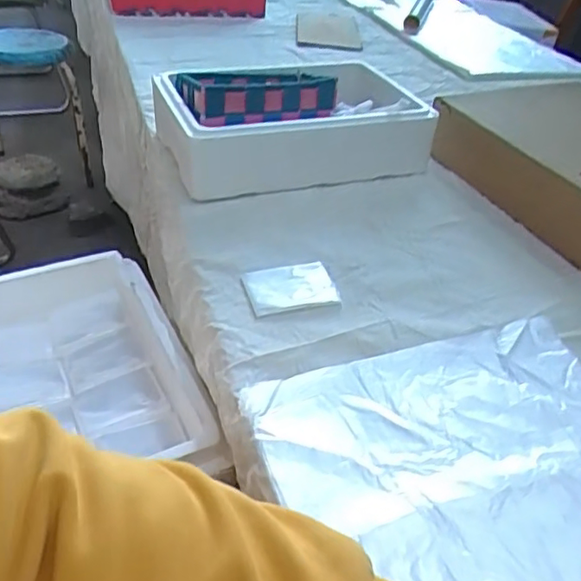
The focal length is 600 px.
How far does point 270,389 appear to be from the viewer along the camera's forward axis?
483 mm

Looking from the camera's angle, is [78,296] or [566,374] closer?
[566,374]

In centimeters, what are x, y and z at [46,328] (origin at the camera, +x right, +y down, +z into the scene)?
(-28.6, 4.4, 70.8)

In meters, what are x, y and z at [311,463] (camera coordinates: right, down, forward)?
(0.015, 0.124, 0.432)

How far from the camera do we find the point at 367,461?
442 millimetres

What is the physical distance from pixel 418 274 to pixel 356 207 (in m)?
0.13

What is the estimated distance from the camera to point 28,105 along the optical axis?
6.786 ft

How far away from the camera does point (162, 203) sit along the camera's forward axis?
2.383ft

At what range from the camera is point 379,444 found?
45.4cm

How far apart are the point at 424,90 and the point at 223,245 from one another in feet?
1.88

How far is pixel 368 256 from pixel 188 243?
0.20 metres

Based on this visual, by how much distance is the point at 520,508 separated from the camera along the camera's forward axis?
1.375 ft

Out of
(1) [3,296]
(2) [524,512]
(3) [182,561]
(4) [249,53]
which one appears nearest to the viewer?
(3) [182,561]

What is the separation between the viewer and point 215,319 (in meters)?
0.56

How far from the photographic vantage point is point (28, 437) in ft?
0.84

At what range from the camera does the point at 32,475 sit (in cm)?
24.8

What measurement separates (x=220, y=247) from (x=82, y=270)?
7.16 inches

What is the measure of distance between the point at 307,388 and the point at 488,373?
157 millimetres

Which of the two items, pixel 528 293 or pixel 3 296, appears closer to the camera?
pixel 528 293

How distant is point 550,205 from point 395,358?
0.29 meters

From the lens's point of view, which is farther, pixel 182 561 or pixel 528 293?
pixel 528 293

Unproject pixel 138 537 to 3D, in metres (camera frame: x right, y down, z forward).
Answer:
(-0.064, 0.104, 0.255)

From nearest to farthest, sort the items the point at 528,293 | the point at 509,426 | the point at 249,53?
the point at 509,426, the point at 528,293, the point at 249,53
